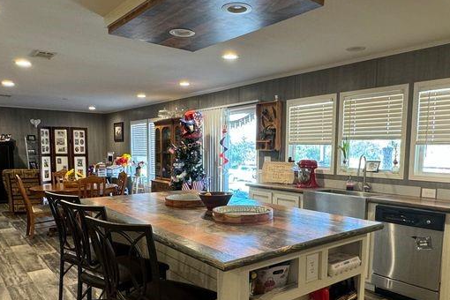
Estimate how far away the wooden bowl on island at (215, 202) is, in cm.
242.4
